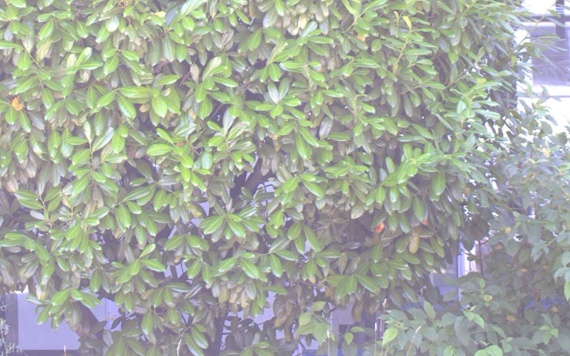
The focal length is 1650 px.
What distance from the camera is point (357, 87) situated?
22.1 feet

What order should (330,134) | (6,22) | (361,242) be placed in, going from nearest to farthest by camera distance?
(6,22) < (330,134) < (361,242)

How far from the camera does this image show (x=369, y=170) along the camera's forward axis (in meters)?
7.06

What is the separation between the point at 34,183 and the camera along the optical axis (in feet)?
22.2

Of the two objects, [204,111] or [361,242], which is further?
[361,242]

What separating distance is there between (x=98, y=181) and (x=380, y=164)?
1231 mm

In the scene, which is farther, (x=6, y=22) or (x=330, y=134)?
(x=330, y=134)

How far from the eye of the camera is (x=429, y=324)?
7.26 metres

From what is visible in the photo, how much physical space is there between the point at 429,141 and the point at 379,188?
0.32 m

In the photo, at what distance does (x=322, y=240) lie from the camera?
7.15 m

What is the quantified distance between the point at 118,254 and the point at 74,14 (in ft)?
4.52

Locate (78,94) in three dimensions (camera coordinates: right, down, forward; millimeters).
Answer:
(-821, -329, 6538)

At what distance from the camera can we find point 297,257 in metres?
7.08

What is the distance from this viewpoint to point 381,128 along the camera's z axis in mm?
6931

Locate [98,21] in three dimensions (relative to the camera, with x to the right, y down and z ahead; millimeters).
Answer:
(-745, -623, 6571)

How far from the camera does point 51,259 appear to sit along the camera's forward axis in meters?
6.69

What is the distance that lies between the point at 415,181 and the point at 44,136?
1.54m

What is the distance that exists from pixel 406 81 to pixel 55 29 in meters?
1.51

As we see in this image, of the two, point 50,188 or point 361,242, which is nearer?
point 50,188

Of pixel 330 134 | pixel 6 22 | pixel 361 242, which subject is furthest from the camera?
pixel 361 242

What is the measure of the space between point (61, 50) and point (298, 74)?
0.96m

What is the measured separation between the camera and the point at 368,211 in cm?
701

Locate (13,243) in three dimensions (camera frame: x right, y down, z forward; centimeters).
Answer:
(-114, 27, 689)
